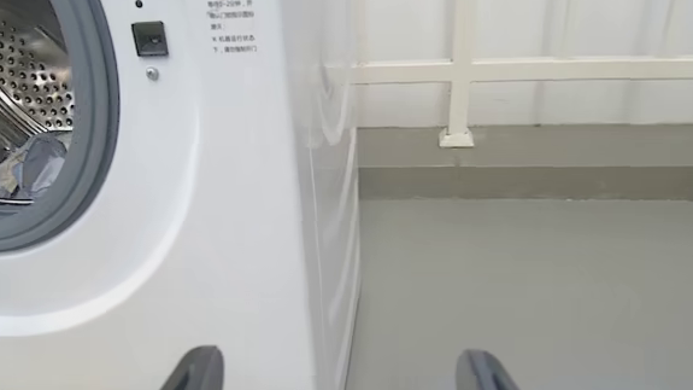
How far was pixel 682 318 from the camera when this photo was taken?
79.3cm

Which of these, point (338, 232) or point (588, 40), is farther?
point (588, 40)

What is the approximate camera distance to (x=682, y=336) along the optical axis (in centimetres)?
76.0

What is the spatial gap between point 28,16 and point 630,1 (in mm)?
983

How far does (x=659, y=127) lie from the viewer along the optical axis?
48.96 inches

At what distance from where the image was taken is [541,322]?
80.1 centimetres

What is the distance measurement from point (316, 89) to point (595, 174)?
0.785m

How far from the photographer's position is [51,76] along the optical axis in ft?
2.326

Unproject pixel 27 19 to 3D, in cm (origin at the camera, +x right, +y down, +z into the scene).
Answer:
(-36.3, -19.8, 68.0)

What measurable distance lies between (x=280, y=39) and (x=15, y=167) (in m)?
0.382

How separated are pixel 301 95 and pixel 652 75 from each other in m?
0.926

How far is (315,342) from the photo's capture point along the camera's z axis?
1.528 feet

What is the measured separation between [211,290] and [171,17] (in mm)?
196

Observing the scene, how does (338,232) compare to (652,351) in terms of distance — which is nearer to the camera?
(338,232)

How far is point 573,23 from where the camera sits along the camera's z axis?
1.120 m

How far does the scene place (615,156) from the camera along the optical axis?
1.121 metres

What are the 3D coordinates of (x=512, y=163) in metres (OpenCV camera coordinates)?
(0.303, -0.054, 1.108)

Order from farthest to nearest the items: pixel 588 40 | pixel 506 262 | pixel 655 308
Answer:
pixel 588 40, pixel 506 262, pixel 655 308

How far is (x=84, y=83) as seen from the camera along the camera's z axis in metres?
0.399

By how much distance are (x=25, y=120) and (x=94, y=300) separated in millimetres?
353

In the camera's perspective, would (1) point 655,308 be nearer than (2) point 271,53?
No

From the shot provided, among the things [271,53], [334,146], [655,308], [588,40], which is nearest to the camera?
[271,53]

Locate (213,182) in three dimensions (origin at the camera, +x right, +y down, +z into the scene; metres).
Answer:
(-0.091, -0.008, 0.409)
